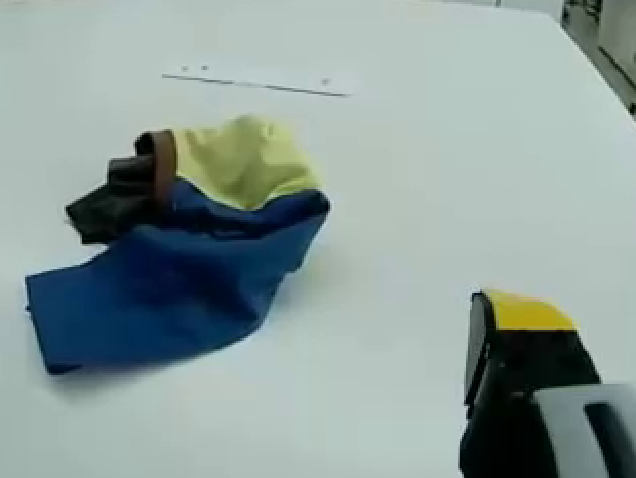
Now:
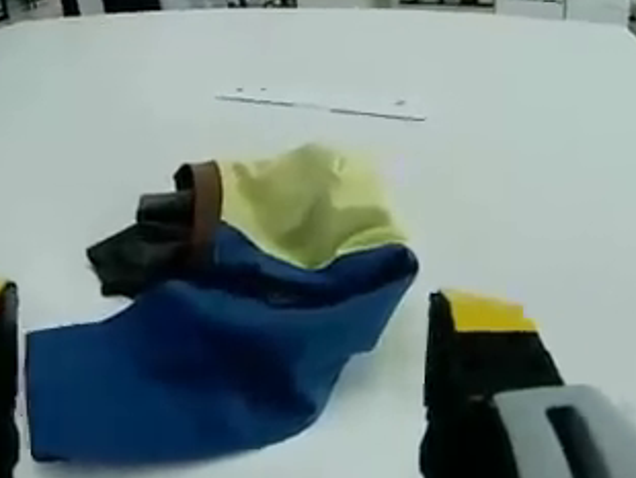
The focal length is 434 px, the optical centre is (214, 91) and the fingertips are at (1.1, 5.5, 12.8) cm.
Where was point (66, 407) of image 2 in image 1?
[64, 327]
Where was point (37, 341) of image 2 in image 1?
[33, 283]
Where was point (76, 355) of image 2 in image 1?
[67, 290]
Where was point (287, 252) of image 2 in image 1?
[230, 198]
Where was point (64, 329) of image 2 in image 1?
[54, 272]
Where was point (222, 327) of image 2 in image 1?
[181, 257]
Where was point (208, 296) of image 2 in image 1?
[169, 235]
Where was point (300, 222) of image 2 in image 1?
[239, 176]
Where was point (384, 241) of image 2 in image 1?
[303, 187]
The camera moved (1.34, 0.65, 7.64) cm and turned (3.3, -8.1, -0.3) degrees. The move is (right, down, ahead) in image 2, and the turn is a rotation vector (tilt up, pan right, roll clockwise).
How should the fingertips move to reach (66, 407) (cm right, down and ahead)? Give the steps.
In image 1: (64, 327)
Lens distortion: too large to triangulate
Depth by eye ≈ 18.1 cm
Right of the camera ≈ -8.1 cm
Down from the camera ≈ 17.3 cm
From the fingertips = (right, down, depth) - fingertips = (-8.1, 17.3, 18.1) - (1.1, 5.5, 12.8) = (-9.2, 11.8, 5.3) cm
Would closing now pinch that exact spot? no
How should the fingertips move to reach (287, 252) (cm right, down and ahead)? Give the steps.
In image 1: (230, 198)
Lens distortion: too large to triangulate
Depth by eye ≈ 25.6 cm
Right of the camera ≈ 4.6 cm
Down from the camera ≈ 10.1 cm
From the fingertips = (right, down, depth) - fingertips = (4.6, 10.1, 25.6) - (1.1, 5.5, 12.8) = (3.5, 4.6, 12.8) cm
Would closing now pinch that exact spot? no
